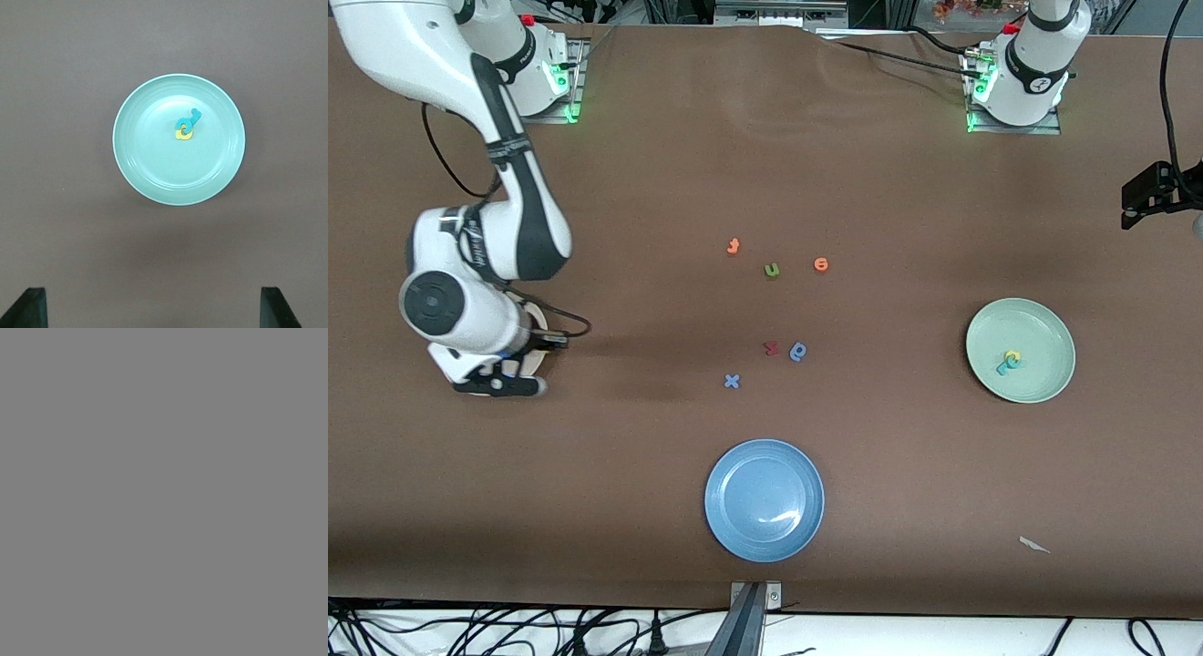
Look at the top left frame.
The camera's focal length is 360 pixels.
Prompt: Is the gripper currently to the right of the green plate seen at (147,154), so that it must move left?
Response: yep

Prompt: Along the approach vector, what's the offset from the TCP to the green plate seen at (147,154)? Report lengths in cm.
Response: around 39.8 centimeters

